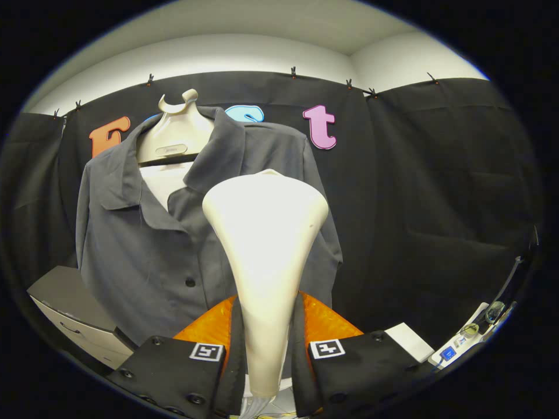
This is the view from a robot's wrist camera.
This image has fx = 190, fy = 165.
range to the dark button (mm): 232
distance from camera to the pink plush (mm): Not found.
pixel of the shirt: (152,245)
